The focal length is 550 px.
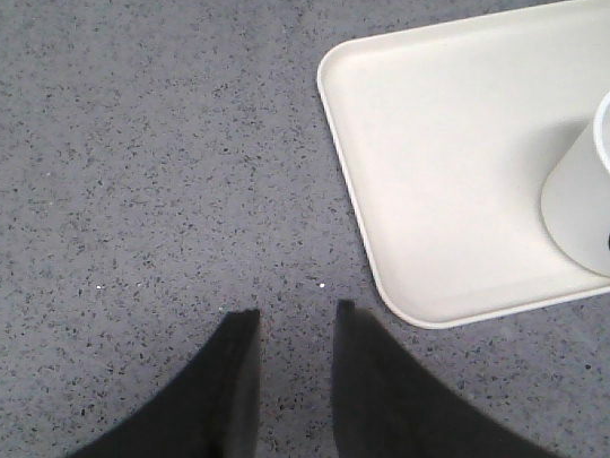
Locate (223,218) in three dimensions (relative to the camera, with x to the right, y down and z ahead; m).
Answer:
(-0.054, -0.007, 0.366)

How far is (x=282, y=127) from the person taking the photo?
1.298 feet

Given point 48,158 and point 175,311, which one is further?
point 48,158

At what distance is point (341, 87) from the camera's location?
0.41 metres

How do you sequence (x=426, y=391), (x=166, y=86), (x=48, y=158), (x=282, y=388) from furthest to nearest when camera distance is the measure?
(x=166, y=86), (x=48, y=158), (x=282, y=388), (x=426, y=391)

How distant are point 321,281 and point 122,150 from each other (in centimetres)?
16.8

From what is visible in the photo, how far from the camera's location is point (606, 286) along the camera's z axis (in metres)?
0.35

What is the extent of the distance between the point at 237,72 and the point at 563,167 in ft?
0.77

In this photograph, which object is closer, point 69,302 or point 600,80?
point 69,302

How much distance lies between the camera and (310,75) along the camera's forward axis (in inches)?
16.33

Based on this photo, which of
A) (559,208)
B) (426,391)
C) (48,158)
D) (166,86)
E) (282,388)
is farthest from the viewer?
(166,86)

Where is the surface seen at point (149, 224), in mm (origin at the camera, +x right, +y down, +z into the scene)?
(-102, -3, 364)

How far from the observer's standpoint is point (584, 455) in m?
0.31

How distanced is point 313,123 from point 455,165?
0.10 meters

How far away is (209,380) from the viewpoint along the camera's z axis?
0.09 m

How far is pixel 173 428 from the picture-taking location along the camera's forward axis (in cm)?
7.2

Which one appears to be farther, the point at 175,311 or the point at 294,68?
the point at 294,68

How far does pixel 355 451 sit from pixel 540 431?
25.8 centimetres

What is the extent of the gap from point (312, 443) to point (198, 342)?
88 mm

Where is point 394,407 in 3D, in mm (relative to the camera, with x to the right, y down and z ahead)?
(13, 25, 79)

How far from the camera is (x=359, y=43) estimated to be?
16.29 inches

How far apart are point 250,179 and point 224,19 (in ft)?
0.48

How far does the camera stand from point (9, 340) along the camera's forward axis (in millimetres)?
333
